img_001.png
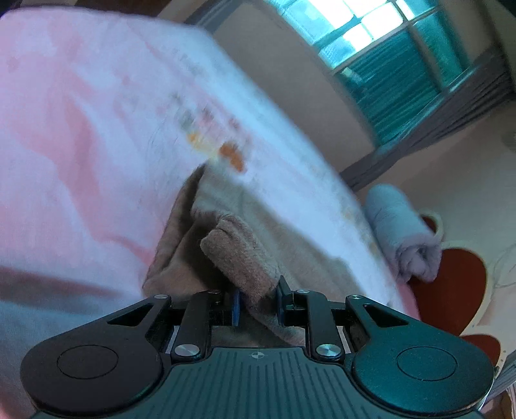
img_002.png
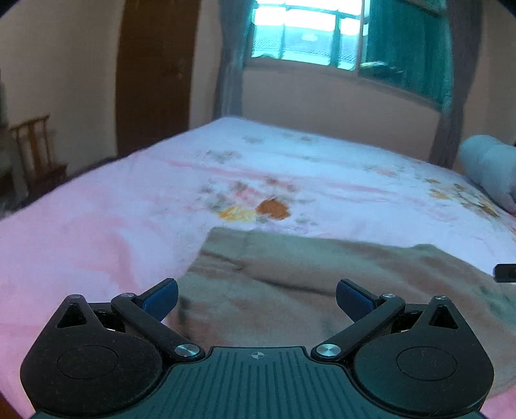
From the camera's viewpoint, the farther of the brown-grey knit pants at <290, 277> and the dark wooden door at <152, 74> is the dark wooden door.
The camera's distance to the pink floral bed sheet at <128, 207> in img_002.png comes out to 34.6 centimetres.
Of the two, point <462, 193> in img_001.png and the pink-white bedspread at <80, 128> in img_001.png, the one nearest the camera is the pink-white bedspread at <80, 128> in img_001.png.
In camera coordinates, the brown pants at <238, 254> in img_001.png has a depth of 12.9 centimetres.
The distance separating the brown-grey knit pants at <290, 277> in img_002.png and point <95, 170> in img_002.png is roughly 48.3 centimetres.
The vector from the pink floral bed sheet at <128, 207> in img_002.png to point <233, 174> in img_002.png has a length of 24.7 centimetres.
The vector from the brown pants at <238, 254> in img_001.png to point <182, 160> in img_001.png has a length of 12.3 centimetres.
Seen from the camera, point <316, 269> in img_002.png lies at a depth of 23.6 centimetres.
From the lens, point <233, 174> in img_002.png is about 52.3 centimetres away.
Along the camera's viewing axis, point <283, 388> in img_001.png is 4.8 centimetres out.
